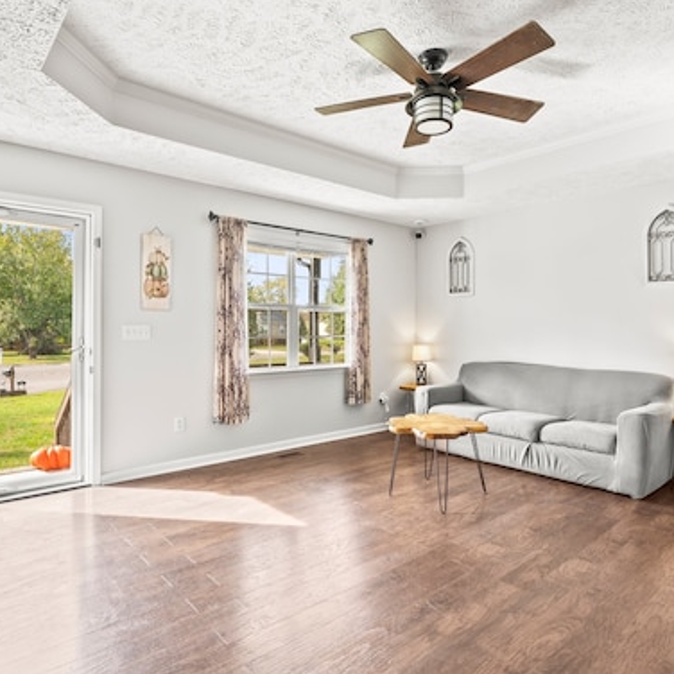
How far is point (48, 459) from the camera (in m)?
4.391
